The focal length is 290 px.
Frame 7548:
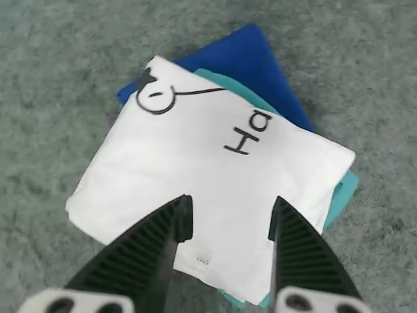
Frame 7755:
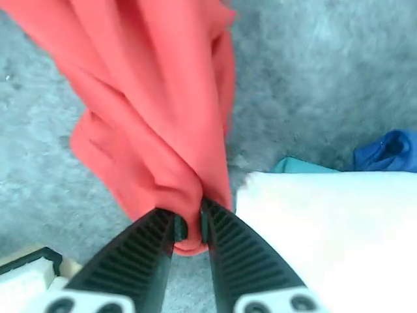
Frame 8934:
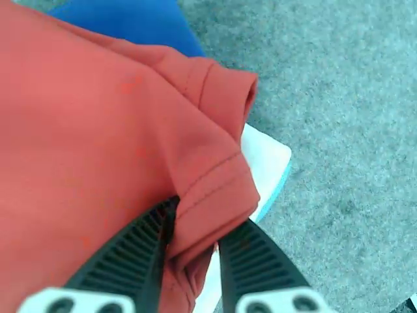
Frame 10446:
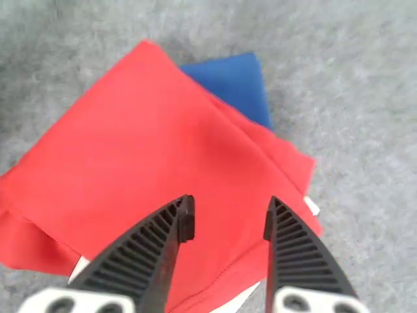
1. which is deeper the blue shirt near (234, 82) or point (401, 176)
point (401, 176)
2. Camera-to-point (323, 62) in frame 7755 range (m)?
0.181
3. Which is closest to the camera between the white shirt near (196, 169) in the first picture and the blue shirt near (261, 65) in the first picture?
white shirt
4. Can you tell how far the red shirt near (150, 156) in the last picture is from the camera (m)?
0.187
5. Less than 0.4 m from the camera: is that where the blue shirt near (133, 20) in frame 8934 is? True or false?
True.
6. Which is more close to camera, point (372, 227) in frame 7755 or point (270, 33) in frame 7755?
point (372, 227) in frame 7755
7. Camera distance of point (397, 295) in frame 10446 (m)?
0.326
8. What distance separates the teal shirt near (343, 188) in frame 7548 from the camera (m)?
0.230
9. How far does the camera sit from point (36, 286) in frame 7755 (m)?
0.229
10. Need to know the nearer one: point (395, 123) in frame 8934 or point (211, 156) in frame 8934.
point (211, 156) in frame 8934
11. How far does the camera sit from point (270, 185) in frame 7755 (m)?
0.156
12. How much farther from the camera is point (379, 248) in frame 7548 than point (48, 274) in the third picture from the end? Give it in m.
0.050
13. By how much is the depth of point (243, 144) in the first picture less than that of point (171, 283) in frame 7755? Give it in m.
0.058
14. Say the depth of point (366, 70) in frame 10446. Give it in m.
0.327
